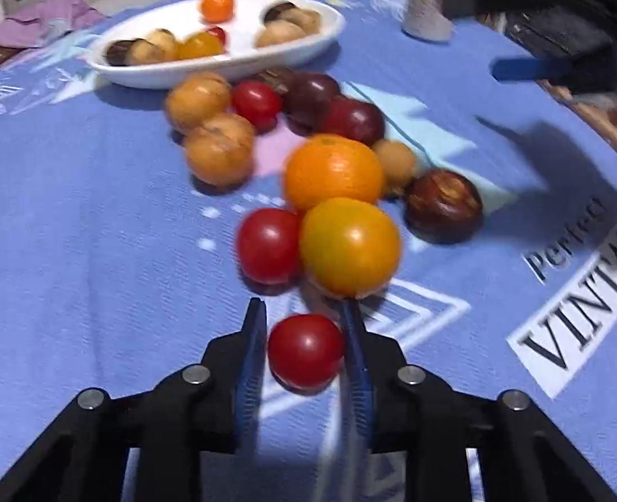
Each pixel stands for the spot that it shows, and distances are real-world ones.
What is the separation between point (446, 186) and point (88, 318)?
0.18m

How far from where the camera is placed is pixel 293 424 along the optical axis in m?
0.12

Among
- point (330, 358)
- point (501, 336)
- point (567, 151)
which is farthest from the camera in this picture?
point (567, 151)

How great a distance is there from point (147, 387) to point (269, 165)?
5.36 inches

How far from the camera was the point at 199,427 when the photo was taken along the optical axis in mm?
67

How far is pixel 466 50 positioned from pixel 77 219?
43.2 centimetres

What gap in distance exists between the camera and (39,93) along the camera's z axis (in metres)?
0.27

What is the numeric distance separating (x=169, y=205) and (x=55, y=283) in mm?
76

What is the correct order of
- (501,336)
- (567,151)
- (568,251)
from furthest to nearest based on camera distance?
(567,151) > (568,251) > (501,336)

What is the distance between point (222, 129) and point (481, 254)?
5.80 inches

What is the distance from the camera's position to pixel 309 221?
12.8cm

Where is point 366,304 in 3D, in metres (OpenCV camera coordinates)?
(0.025, 0.023, 0.146)

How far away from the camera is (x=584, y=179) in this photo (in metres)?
0.20

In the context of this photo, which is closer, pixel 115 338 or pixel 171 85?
pixel 115 338

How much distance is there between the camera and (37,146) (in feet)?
0.70

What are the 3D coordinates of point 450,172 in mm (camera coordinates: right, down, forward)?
(74, -40, 168)

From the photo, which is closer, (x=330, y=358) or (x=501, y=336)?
(x=330, y=358)

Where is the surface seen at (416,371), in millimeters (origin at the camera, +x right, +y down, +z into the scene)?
(27, 31, 82)

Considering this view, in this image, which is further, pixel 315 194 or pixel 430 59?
pixel 430 59

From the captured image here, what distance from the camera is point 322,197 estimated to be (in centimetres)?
14.1

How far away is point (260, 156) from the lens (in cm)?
20.1

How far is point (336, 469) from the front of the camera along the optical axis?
105mm

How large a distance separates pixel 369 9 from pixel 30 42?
1.00 m
